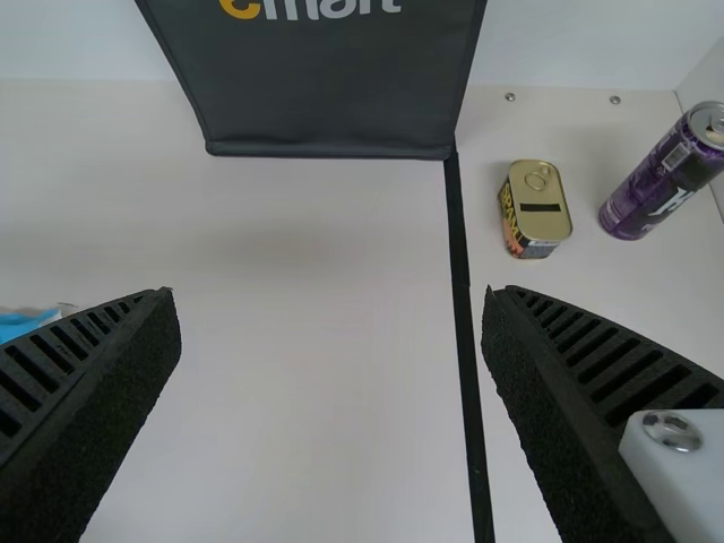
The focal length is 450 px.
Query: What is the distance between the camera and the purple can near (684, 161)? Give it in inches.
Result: In camera coordinates, the purple can near (684, 161) has a depth of 14.9 inches.
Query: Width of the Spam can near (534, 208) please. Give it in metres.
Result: The span of the Spam can near (534, 208) from edge to edge is 0.065 metres.
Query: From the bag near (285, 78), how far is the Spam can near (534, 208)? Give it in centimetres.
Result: Between the bag near (285, 78) and the Spam can near (534, 208), the distance is 28.9 centimetres.
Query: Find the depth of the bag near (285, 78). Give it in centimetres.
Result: The bag near (285, 78) lies at roughly 44.8 centimetres from the camera.
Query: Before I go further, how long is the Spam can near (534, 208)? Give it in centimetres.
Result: The object referred to as the Spam can near (534, 208) is roughly 10.9 centimetres long.
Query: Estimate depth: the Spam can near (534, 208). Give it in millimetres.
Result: The z-distance from the camera to the Spam can near (534, 208) is 464 millimetres.
